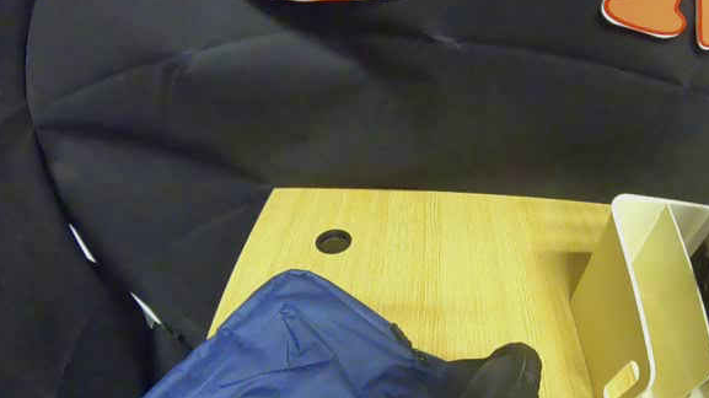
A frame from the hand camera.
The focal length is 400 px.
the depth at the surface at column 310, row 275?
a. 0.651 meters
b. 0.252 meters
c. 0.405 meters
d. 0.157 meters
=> c. 0.405 meters
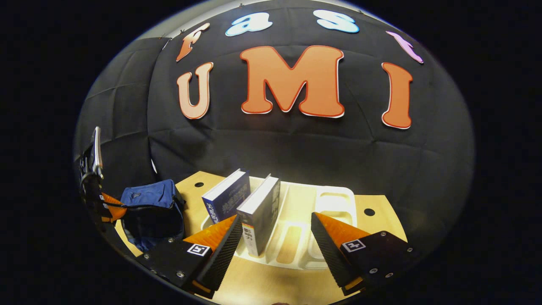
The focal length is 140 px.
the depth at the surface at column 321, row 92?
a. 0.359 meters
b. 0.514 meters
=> a. 0.359 meters
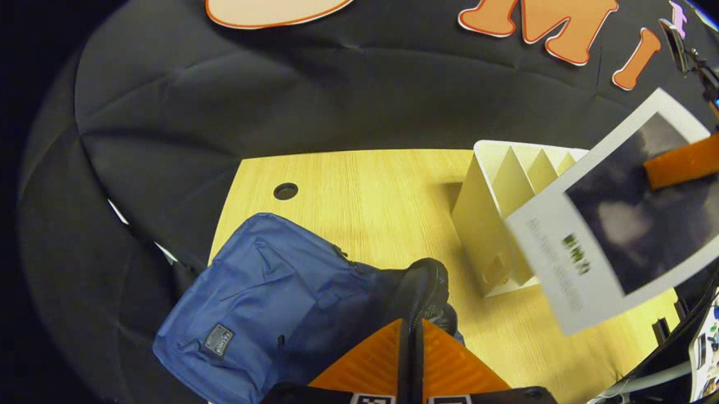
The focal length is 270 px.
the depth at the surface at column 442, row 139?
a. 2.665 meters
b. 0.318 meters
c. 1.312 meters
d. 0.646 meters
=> d. 0.646 meters
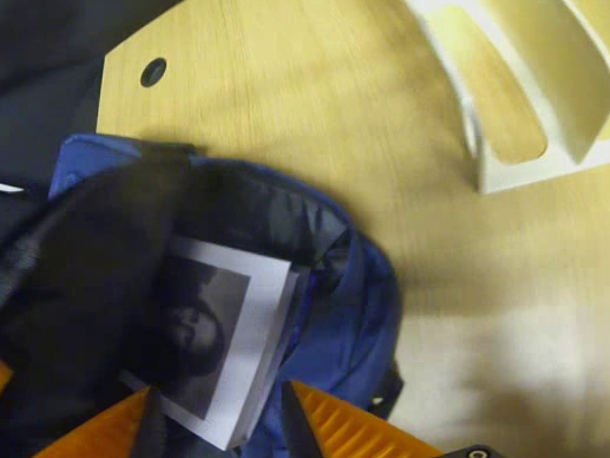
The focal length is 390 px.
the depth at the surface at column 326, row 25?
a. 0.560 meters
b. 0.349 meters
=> b. 0.349 meters
